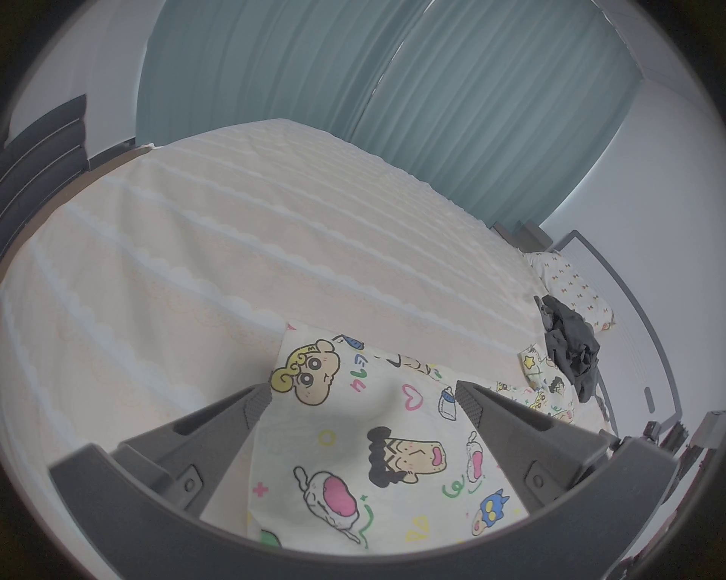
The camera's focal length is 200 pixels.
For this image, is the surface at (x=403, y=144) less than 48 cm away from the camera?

Nope

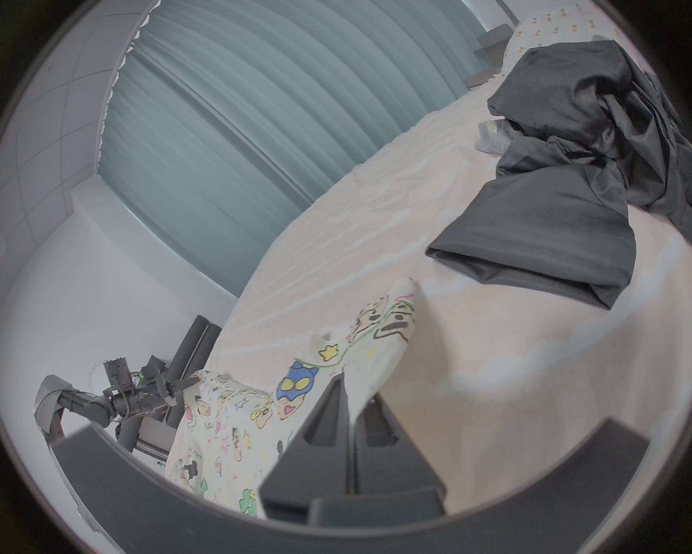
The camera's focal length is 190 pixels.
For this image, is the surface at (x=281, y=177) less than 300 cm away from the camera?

Yep

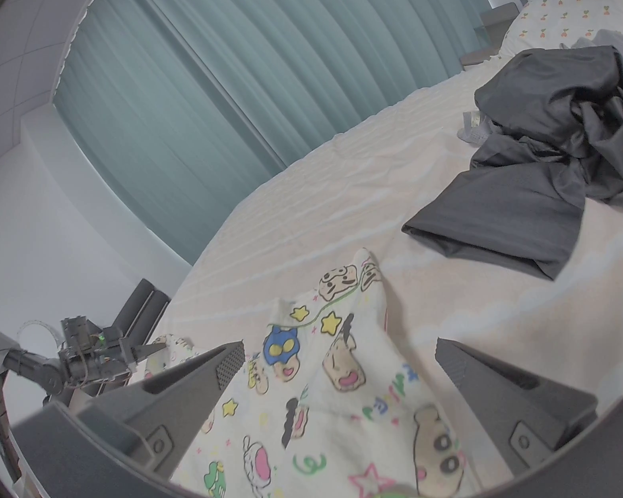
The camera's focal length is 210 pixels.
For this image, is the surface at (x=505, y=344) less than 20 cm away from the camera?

Yep

